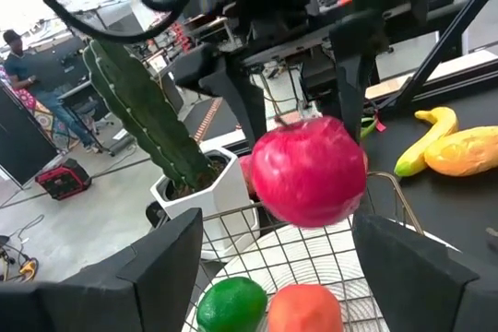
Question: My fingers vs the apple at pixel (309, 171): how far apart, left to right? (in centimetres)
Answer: It's 2.3 centimetres to the right.

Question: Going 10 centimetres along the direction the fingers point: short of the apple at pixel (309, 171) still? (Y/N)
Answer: N

